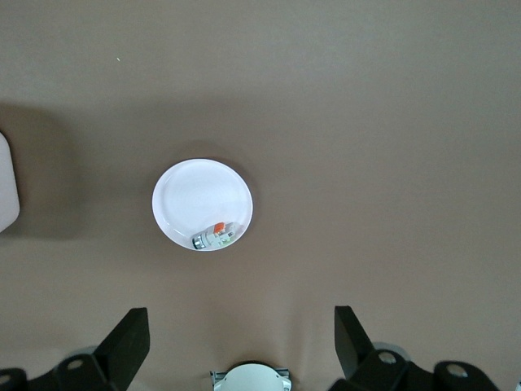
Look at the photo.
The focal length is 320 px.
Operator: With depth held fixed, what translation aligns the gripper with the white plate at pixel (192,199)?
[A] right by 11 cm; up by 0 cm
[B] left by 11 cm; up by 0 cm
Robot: B
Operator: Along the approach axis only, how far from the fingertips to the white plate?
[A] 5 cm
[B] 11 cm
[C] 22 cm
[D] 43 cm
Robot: D
